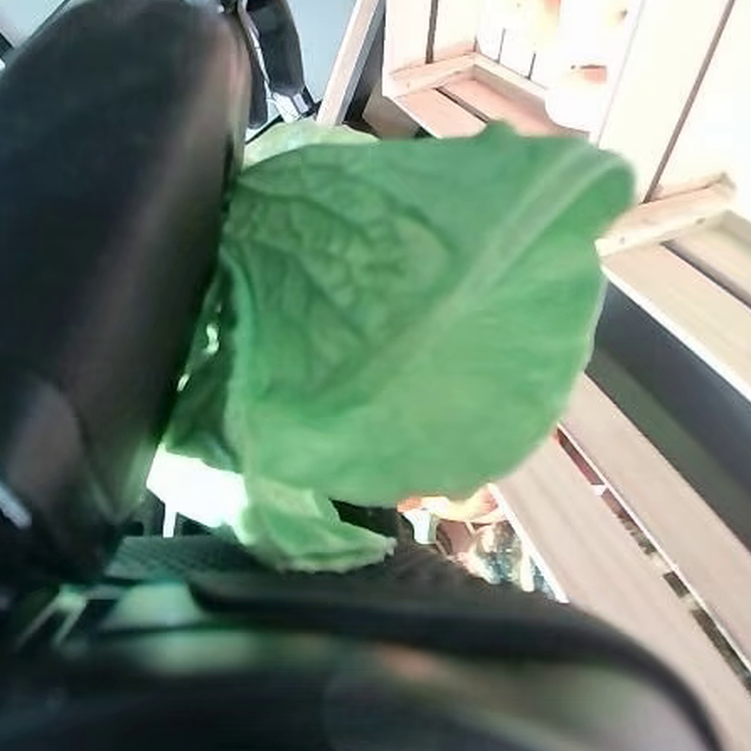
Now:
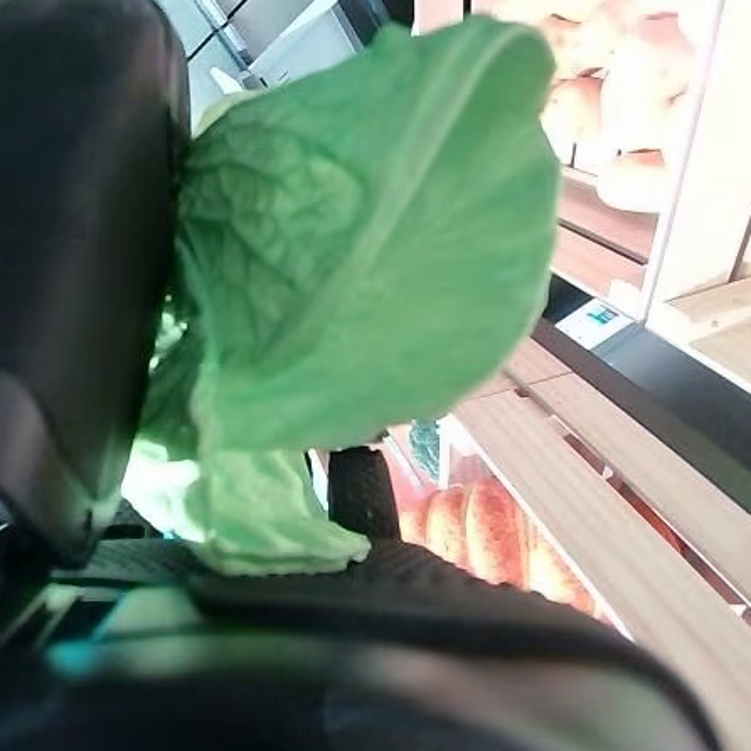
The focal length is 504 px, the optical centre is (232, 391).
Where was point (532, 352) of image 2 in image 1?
hidden
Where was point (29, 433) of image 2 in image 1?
moved
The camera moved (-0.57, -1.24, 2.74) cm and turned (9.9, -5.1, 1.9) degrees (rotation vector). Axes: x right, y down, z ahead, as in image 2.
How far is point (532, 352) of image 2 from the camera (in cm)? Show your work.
Same point in image 1: hidden, so can't triangulate
Depth ≈ 47.3 cm
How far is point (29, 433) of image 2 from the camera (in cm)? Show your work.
Same point in image 1: it moved, so can't triangulate
Depth ≈ 5.2 cm
